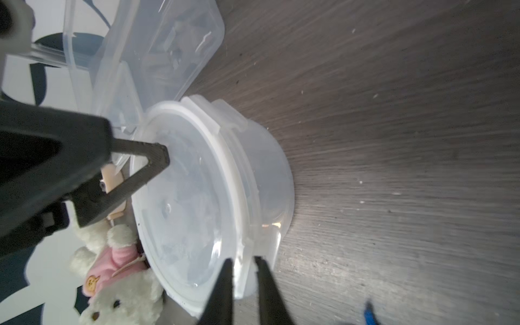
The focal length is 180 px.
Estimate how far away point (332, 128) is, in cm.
14.4
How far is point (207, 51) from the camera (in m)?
0.227
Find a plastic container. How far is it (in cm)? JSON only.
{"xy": [230, 184], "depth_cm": 10.7}
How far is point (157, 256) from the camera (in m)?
0.178
